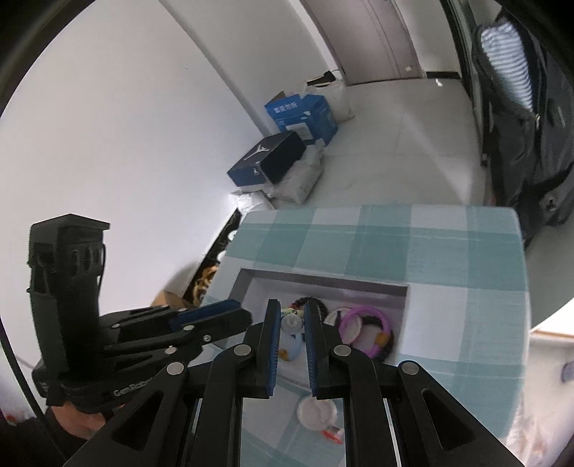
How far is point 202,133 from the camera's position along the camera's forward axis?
3.035 ft

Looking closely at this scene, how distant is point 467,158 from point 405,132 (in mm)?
423

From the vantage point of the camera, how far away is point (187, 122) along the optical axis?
2.793 ft

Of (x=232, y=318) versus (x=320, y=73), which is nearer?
(x=232, y=318)

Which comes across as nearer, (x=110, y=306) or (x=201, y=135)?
(x=110, y=306)

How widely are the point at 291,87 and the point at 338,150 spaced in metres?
0.713

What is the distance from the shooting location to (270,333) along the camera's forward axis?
0.089 meters

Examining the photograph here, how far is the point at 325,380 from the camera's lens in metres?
0.065

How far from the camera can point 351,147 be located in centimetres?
115.1

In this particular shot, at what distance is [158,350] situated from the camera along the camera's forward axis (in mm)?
99

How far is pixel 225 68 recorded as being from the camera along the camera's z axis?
0.917 meters

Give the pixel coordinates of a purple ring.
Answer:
[364, 317]

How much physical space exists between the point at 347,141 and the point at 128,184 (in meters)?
1.192

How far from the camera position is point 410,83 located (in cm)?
137.5

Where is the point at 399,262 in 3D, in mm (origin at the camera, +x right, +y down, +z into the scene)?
(120, 15, 228)

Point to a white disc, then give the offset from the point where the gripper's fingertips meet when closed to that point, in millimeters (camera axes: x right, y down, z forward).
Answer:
(318, 411), offset (24, 127, 50)

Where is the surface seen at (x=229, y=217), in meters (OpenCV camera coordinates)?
(-0.339, -0.167, 1.147)

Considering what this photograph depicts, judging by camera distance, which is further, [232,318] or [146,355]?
[232,318]

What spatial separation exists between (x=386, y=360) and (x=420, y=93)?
1934mm

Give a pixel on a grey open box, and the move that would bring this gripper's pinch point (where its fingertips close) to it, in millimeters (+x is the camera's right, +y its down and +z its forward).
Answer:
(248, 283), offset (-55, 5, 131)
